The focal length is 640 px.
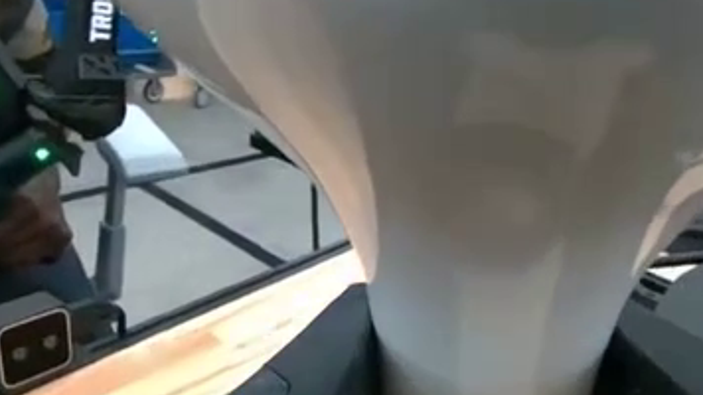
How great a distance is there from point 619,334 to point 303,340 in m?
0.042

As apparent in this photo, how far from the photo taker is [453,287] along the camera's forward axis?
0.232 ft

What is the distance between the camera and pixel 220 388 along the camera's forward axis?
44.4cm

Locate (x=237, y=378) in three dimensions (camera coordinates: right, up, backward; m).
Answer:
(-0.078, -0.126, -0.457)

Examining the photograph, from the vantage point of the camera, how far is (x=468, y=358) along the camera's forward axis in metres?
0.075

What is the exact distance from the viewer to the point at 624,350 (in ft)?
0.262

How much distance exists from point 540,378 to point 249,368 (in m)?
0.414

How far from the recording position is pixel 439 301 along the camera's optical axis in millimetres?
73

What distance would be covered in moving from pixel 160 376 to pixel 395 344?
40.6 centimetres

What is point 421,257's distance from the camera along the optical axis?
7.0 centimetres

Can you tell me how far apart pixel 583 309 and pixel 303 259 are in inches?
21.74

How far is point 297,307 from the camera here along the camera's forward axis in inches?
21.40

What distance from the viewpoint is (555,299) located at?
6.9 centimetres

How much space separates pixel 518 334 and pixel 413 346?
0.013 m

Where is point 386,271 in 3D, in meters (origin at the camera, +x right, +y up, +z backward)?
(0.004, -0.009, -0.075)

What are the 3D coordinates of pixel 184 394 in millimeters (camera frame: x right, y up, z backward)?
(-109, -130, -437)

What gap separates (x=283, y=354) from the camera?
0.258ft
